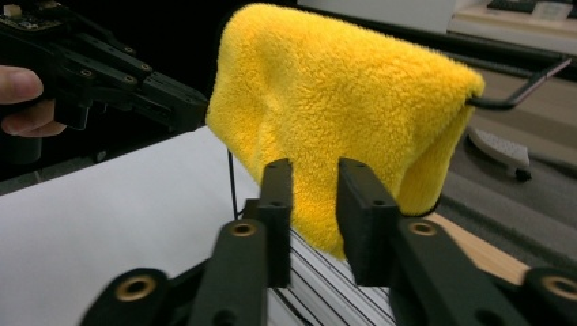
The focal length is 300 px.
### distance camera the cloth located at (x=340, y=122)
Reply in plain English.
From the lens, the cloth located at (x=340, y=122) is about 0.143 m away.

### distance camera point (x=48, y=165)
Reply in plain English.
From the lens, point (x=48, y=165) is about 1.378 m away.

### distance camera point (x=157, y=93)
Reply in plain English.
From the lens, point (x=157, y=93) is about 0.193 m away.

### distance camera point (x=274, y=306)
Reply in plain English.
From the lens, point (x=274, y=306) is about 0.315 m away.

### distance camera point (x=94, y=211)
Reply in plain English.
From the lens, point (x=94, y=211) is about 0.413 m away.

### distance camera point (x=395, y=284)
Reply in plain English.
From the lens, point (x=395, y=284) is about 0.074 m away.

